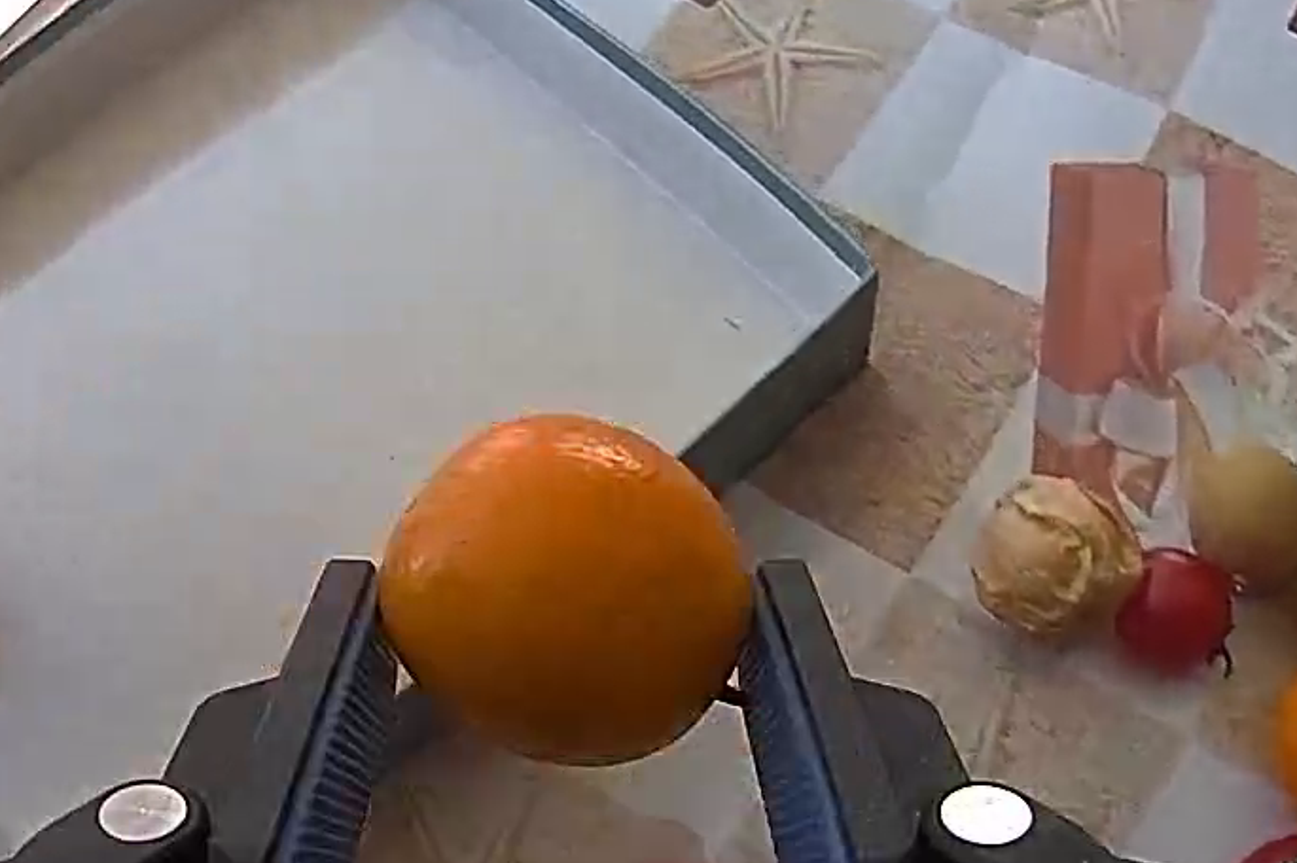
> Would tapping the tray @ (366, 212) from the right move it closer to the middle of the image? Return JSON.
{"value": "no"}
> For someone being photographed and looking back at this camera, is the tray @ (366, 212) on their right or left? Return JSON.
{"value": "right"}
